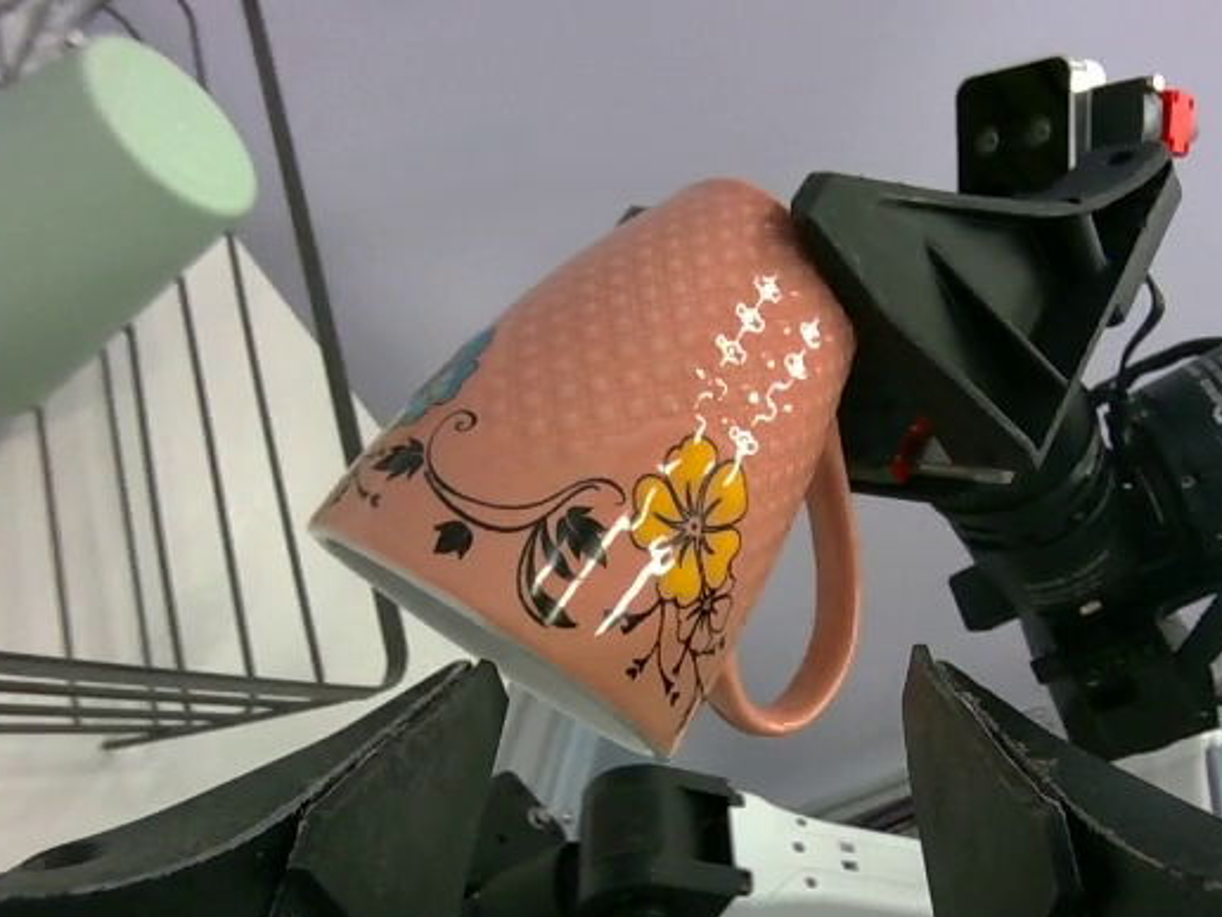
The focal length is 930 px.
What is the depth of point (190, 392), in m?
0.464
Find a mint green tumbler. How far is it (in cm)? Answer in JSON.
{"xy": [107, 167], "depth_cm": 27.0}
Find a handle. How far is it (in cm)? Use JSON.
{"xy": [813, 688], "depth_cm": 19.8}
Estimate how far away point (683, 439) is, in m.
0.156
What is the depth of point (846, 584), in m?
0.205
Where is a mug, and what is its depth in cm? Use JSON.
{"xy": [576, 503], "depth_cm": 14.8}
